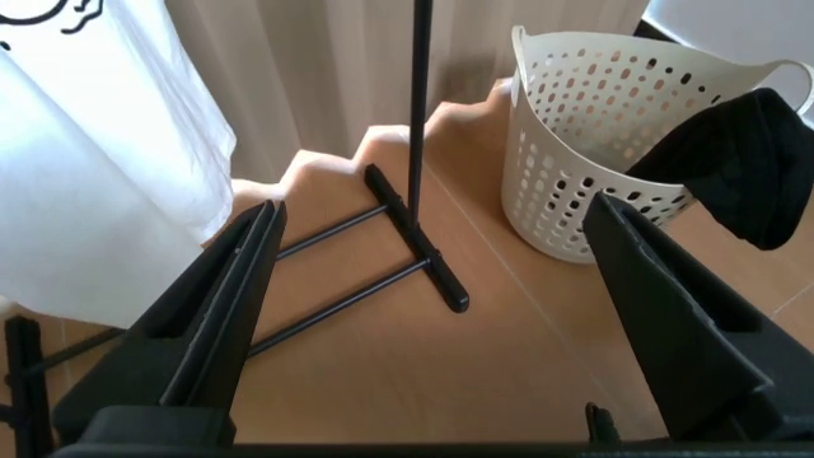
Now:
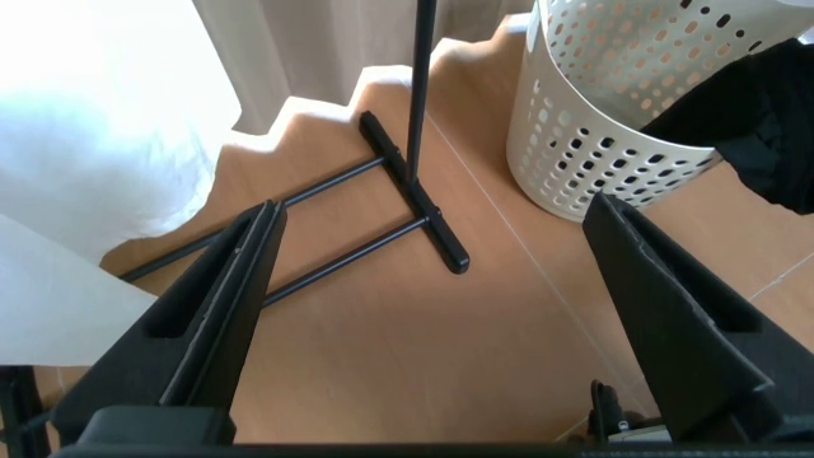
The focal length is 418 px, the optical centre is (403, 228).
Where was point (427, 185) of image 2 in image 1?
[428, 229]
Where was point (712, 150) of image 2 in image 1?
[682, 187]
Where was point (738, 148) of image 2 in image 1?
[705, 186]
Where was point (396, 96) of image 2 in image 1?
[398, 151]
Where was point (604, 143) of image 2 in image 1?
[586, 182]
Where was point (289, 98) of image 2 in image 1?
[299, 151]
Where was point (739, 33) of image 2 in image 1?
[701, 89]
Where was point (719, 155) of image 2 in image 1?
[689, 193]
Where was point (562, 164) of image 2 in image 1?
[551, 205]
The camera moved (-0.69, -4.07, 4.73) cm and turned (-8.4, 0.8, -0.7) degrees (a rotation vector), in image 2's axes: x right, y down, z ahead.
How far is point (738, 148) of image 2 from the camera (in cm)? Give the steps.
In image 1: (705, 186)
Lens distortion: small
Without the rotation = (705, 186) rotated by (8.4, -0.8, 0.7) degrees = (705, 127)
Shift in x = 705 - 738 = -33 px
Pixels from centre = 705 - 403 = 302 px
Depth = (focal length × move right - pixels from centre × move ahead) / shift = (418 × (-0.69) - 302 × 4.73) / (-33) = (-288.42 - 1428.46) / (-33) = -1716.88 / (-33) = 52.0 cm
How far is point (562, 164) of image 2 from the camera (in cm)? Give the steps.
In image 1: (551, 205)
Lens distortion: small
Without the rotation = (551, 205) rotated by (8.4, -0.8, 0.7) degrees = (548, 145)
Shift in y = 145 - 164 = -19 px
Pixels from centre = 145 - 228 = -83 px
Depth = (focal length × move down - pixels from centre × move ahead) / shift = (418 × (-4.07) - (-83) × 4.73) / (-19) = (-1701.26 - (-392.59)) / (-19) = -1308.67 / (-19) = 68.9 cm
